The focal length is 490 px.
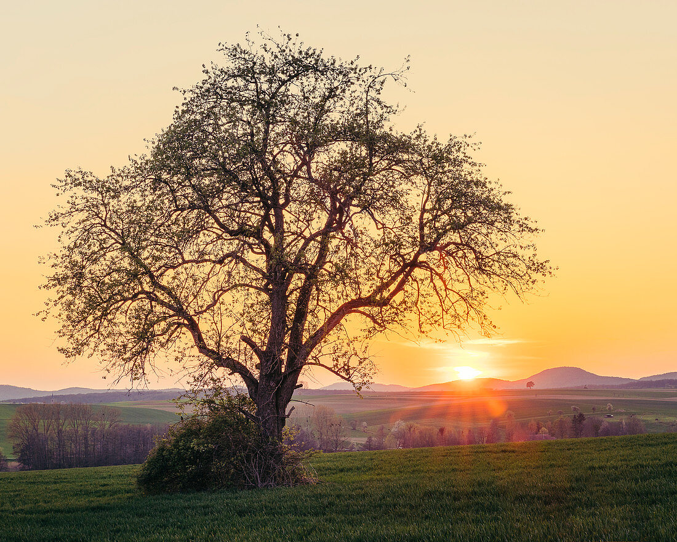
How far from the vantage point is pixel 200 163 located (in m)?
19.4

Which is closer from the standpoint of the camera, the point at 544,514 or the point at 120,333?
the point at 544,514

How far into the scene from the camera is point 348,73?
20609 mm

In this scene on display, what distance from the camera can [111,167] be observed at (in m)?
20.6

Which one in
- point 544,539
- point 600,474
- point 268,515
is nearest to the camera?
point 544,539

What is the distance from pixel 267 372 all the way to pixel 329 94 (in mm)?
11552

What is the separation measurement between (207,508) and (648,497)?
36.8 feet

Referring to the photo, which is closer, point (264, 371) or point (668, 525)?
point (668, 525)

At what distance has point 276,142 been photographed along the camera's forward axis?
1958 cm

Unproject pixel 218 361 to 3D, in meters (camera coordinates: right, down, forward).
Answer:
(-4.43, 3.33, 18.14)

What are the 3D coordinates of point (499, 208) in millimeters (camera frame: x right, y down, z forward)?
(6493, -2520, 19797)

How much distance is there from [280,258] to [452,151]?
8.65 meters

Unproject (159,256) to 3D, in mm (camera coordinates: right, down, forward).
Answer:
(-6684, -539, 18281)

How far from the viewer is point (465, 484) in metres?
14.5

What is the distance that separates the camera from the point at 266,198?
19.3 meters

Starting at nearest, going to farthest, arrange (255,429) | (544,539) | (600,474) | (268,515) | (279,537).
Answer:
(544,539) → (279,537) → (268,515) → (600,474) → (255,429)

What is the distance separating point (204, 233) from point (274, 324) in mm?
4598

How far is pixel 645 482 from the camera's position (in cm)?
1280

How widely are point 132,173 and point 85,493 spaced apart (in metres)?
13.7

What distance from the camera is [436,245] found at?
1975 cm

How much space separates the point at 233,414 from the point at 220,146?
1015cm

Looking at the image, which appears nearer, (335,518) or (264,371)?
(335,518)

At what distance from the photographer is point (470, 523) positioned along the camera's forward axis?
991 centimetres
